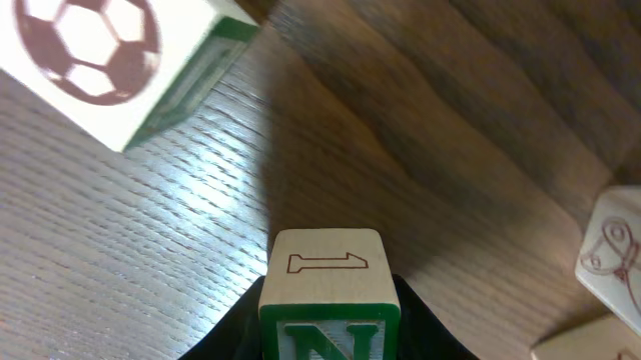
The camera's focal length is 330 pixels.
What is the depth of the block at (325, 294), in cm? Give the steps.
True size ≈ 2.9 cm
Opposite edges: (261, 294), (396, 294)
Size in the image = 396 - 261 = 135 px
Distance from the camera = focal length * true size / size in the image = 330 * 2.9 / 135 = 7.1 cm
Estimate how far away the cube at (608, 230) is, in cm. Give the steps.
True size ≈ 3.2 cm
Opposite edges: (608, 189), (608, 306)
Size in the image = 306 - 189 = 117 px
Distance from the camera = focal length * true size / size in the image = 330 * 3.2 / 117 = 9.0 cm
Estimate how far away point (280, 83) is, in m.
0.079
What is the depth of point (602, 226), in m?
0.088
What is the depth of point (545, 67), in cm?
7.8
